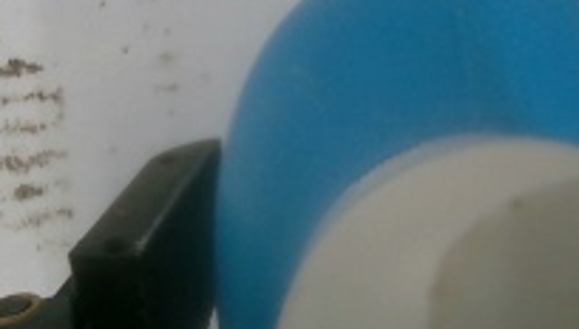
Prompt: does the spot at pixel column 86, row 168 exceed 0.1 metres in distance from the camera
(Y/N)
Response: Y.

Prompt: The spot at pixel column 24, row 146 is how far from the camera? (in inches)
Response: 9.2 inches.

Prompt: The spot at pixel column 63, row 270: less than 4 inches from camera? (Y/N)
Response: N.

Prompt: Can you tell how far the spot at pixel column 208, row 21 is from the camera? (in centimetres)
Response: 22.2 centimetres.

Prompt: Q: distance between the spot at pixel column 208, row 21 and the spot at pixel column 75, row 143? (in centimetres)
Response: 6.6 centimetres.

